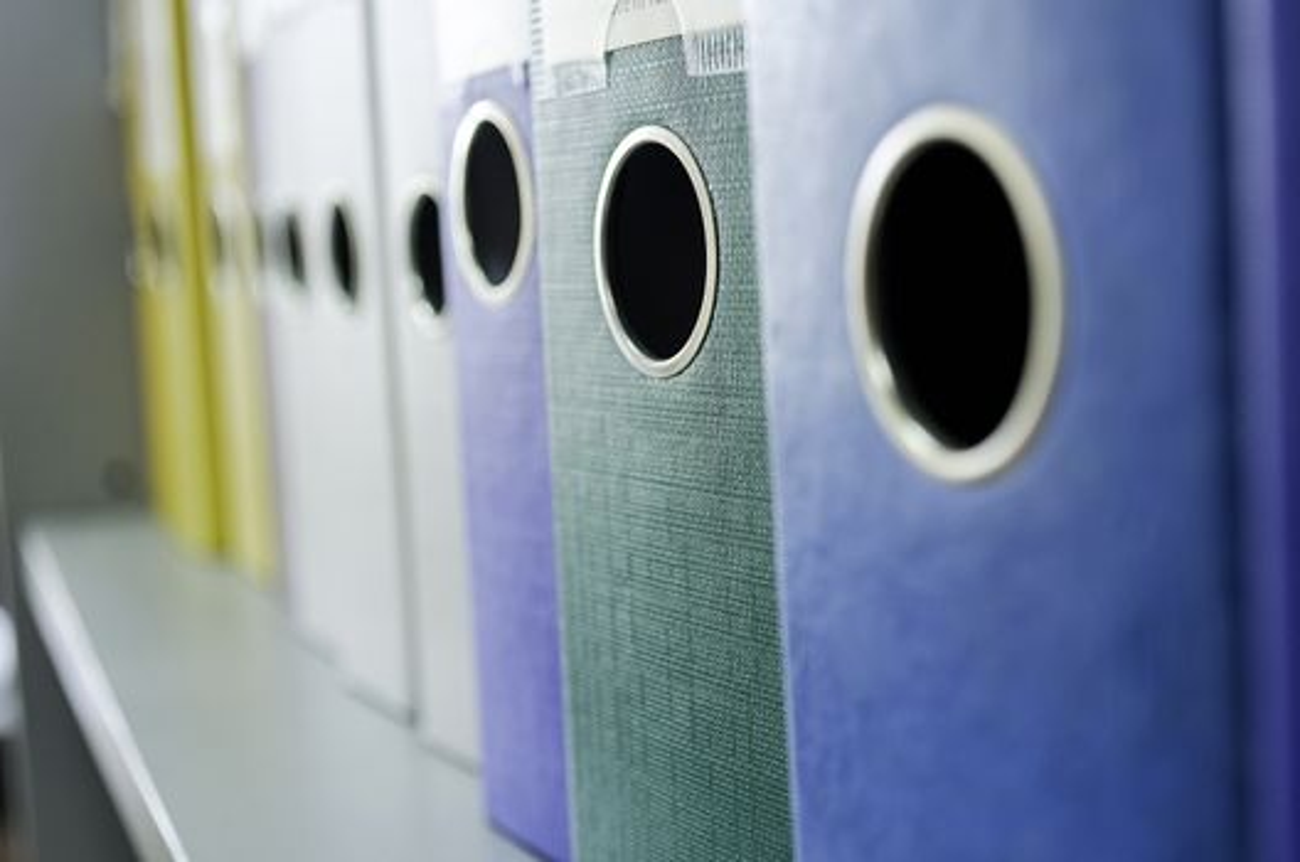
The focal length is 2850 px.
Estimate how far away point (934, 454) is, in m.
0.23
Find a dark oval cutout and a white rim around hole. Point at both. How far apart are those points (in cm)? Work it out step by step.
Dark oval cutout: at (951, 294), depth ≈ 26.0 cm
White rim around hole: at (1037, 269), depth ≈ 22.0 cm
Gap in the image plane ≈ 0.2 cm
Depth gap = 26.0 - 22.0 = 4.0 cm
Straight-line distance = √(gap in the image plane² + depth gap²) = √(0.2² + 4.0²) = 4.0 cm
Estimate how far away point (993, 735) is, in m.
0.23
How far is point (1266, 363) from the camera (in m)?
0.20
